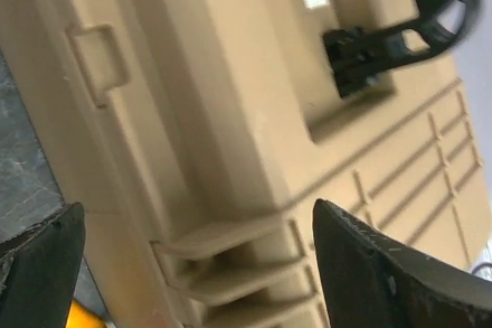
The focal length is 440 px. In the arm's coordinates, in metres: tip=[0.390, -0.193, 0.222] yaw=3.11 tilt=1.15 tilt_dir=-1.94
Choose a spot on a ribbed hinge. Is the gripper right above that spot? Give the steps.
Ribbed hinge: at (242, 300)
Going straight down, the gripper lands at: (158, 215)
Offset right in the picture ≈ 0.033 m
Offset up in the picture ≈ -0.034 m
Picture right, in the arm's axes = (cos(yaw), sin(yaw)) = (cos(3.11), sin(3.11)) = (-1.000, 0.032)
Picture up, in the arm's axes = (-sin(yaw), cos(yaw)) = (-0.032, -1.000)
Move = offset right × picture right + offset up × picture up = 0.033 × (-1.000, 0.032) + (-0.034) × (-0.032, -1.000) = (-0.032, 0.035) m
New position = tip + move = (0.390, -0.193) + (-0.032, 0.035) = (0.358, -0.158) m
Length of the move = √((-0.032)² + 0.035²) = 0.047 m
Lined up (within 0.02 m)? 0.047 ≥ 0.02, so no
